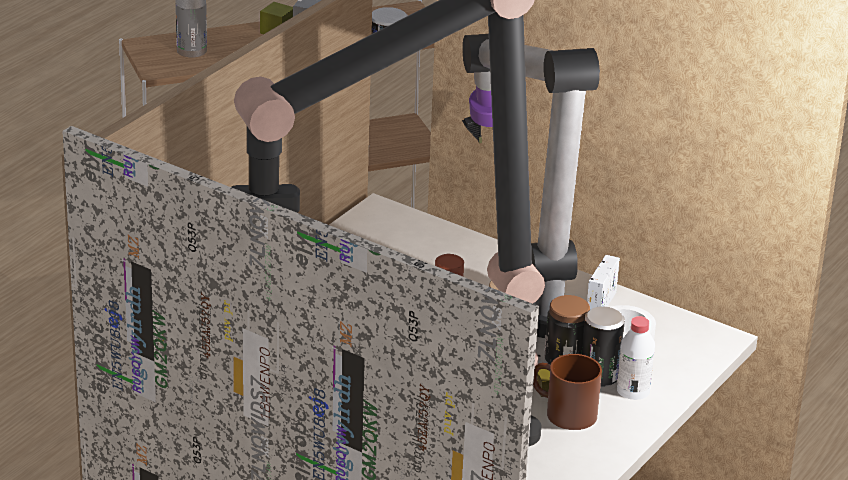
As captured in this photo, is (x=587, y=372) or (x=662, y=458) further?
(x=662, y=458)

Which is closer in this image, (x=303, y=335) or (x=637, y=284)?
(x=303, y=335)

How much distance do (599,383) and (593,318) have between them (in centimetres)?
12.7

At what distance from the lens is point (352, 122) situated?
13.536 feet

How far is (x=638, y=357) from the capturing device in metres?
3.652

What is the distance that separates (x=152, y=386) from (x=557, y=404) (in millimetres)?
647

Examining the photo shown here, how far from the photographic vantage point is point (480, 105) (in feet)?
13.330

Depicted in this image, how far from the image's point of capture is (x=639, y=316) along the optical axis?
3661mm

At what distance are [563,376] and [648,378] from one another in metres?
0.144

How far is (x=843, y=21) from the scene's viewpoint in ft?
12.317

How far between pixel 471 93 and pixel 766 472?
3.035 ft

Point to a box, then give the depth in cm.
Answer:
(603,282), 386.1 cm

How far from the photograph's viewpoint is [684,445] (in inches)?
171.51

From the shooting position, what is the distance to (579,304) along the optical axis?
373.4 centimetres

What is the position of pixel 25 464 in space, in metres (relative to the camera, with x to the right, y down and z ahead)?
(-0.877, 0.494, 4.937)

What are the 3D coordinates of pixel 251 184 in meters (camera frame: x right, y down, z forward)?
(-0.258, -0.083, 3.359)

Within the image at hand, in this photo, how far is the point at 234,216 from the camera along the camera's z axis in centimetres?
325.3

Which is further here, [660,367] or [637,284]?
[637,284]

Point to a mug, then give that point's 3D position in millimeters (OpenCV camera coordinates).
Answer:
(571, 391), at (235, 242, 3581)
